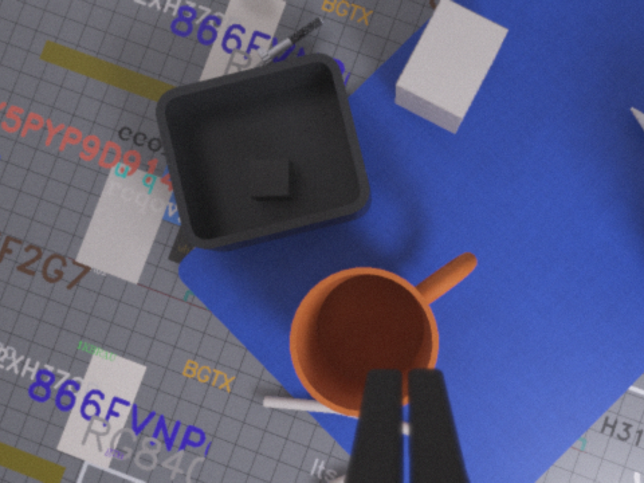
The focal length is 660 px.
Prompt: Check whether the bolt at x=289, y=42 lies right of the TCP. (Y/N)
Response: N

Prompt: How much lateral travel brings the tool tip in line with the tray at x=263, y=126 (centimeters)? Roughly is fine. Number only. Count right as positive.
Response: -9

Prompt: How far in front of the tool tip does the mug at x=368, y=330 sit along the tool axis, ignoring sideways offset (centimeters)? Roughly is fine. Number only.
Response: 25

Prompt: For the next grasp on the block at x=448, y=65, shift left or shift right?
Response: right

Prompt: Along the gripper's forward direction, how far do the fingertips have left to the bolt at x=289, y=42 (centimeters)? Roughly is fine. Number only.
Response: 33

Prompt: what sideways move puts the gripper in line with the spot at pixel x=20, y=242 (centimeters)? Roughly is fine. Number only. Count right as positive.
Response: -24

